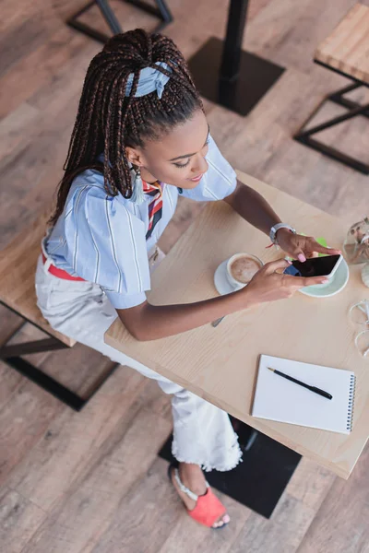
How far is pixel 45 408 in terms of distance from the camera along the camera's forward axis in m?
1.94

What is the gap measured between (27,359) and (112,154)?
3.70 feet

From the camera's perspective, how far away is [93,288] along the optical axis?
4.91ft

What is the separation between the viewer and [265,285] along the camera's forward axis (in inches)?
45.6

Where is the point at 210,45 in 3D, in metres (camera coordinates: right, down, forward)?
(0.13, -1.18, 2.91)

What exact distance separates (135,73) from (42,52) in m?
2.07

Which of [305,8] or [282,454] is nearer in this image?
[282,454]

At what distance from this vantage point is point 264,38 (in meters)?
2.97

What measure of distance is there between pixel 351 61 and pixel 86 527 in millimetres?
1840

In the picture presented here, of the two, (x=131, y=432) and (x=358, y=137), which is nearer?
(x=131, y=432)

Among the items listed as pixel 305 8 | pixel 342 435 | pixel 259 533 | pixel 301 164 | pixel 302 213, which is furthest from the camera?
pixel 305 8

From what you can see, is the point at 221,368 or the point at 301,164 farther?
the point at 301,164

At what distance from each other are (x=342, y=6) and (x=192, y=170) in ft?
8.05

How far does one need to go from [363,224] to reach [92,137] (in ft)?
2.08

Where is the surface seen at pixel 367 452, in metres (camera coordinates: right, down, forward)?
(0.60, 0.58, 1.88)

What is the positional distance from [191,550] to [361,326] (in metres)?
0.92

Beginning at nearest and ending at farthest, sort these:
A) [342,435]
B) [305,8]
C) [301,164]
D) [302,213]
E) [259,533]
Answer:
[342,435], [302,213], [259,533], [301,164], [305,8]

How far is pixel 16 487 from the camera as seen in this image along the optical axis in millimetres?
1800

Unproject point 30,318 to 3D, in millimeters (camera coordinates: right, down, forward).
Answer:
(-429, 117, 1593)

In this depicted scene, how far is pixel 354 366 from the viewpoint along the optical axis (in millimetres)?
1205

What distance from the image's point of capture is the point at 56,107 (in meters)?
2.66

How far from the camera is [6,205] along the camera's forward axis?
2363 mm

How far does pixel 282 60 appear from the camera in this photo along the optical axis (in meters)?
2.88
